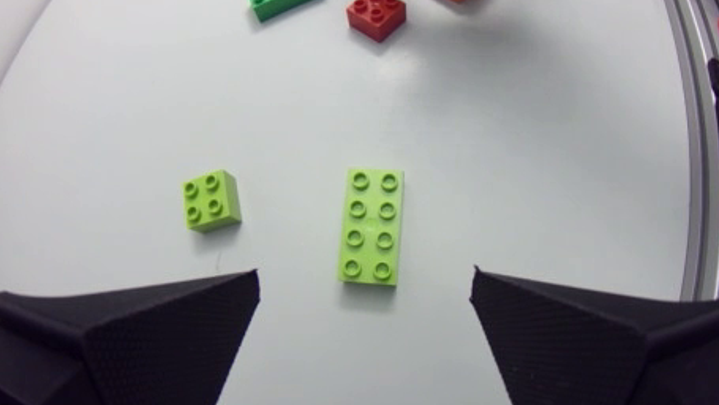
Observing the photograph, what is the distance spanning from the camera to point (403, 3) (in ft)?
0.75

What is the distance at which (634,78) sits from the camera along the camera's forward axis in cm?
21.3

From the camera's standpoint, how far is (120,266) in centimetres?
22.6

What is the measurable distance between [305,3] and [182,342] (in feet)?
0.90

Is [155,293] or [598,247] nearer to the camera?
[155,293]

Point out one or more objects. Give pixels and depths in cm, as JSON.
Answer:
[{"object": "small lime brick", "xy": [209, 200], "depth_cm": 20.5}, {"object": "long lime brick", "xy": [375, 225], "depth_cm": 19.2}]

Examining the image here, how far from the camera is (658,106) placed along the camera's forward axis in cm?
20.5

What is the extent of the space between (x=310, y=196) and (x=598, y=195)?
0.19 m

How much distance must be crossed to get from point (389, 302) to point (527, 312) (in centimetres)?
12.7

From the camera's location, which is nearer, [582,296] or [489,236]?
[582,296]

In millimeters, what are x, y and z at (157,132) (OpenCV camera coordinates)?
(-161, -54, 250)

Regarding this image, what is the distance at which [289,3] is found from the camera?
0.844ft

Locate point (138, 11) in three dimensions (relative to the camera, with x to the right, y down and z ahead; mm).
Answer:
(-243, -204, 296)

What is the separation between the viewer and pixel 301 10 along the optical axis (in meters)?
0.26

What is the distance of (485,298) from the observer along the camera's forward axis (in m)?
0.10

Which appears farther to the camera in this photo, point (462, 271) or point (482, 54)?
point (482, 54)

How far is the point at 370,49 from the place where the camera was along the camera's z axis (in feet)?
0.80

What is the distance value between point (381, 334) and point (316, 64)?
0.19m
